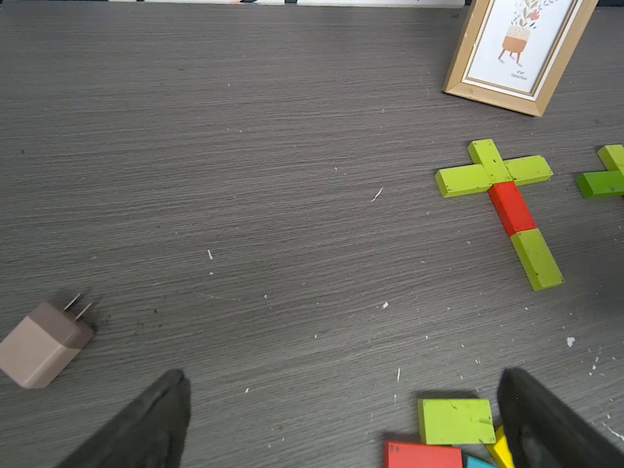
(1) How far into the scene is pixel (109, 462), counting from the camera?
Solution: 2.8 in
(2) Between pixel (145, 383) and pixel (341, 55), which is further from where the shot was taken?
Solution: pixel (341, 55)
(3) From the camera, how far is pixel (14, 46)?
Solution: 16.7 in
(4) Under 30 in from the camera, pixel (556, 133)? Write 1 for yes and 0 for no.
Solution: 1
(5) Say the depth of pixel (248, 44).
Solution: 17.8 in
(6) How far is pixel (248, 44) away from pixel (14, 46)?
Solution: 11.3 in
(7) How far is pixel (327, 10) away from pixel (109, 462)?
Solution: 22.6 in
(8) Estimate the distance between the camera and pixel (327, 10).
Solution: 19.5 in
